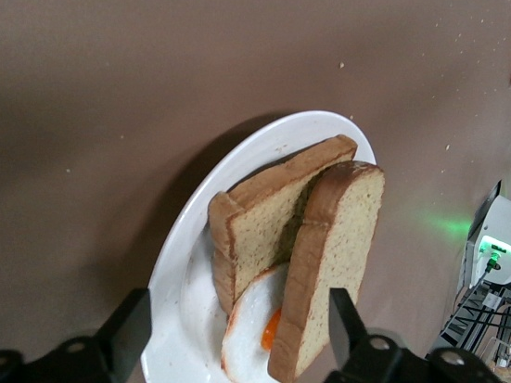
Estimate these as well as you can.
[request] Shift needed to aim at the plate near [182, 351], excluding any forward motion (millimetres)? Roughly is fine.
[reply] left: 37mm, down: 51mm
[request] What's the range from the camera to the plate near [182, 351] (millimetres)? Roughly is fine.
[reply] approximately 210mm
